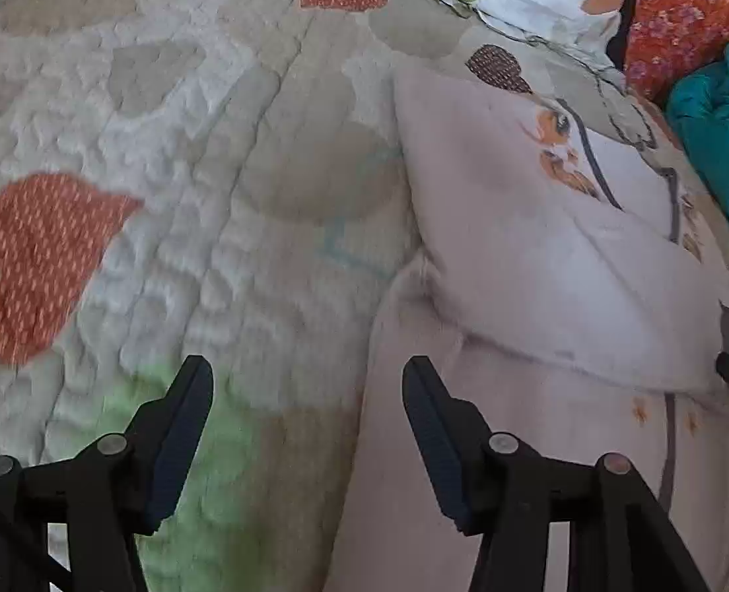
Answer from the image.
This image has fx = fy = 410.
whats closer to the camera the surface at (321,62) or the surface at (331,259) The surface at (331,259).
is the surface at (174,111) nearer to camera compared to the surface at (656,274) Yes.
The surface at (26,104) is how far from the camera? 14.1 cm.
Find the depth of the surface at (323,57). 23.4 cm.
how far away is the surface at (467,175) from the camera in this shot 23.3 cm.
